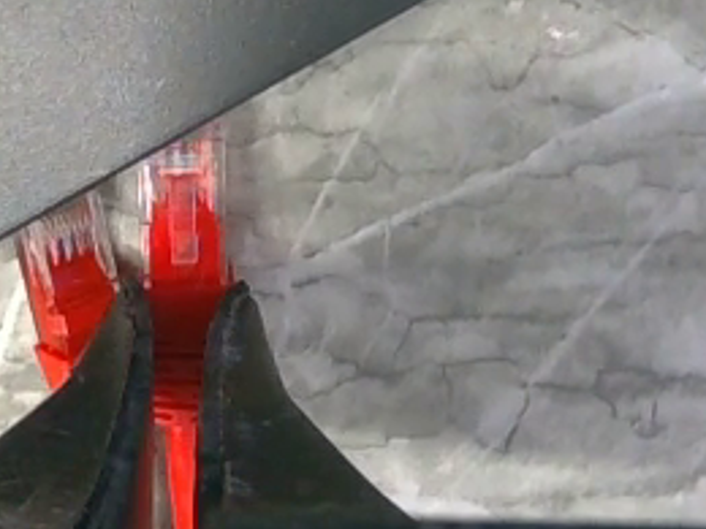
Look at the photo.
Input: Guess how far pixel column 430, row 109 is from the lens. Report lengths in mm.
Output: Roughly 143 millimeters from the viewpoint.
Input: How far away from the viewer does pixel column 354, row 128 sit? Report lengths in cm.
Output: Maybe 14.5 centimeters.
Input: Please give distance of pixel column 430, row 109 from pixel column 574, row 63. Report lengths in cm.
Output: About 1.9 centimeters, straight-line.
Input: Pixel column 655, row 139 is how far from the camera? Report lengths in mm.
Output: About 144 millimeters from the camera.
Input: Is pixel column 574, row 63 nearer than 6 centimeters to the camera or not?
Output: no
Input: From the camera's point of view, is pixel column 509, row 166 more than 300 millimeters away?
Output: no
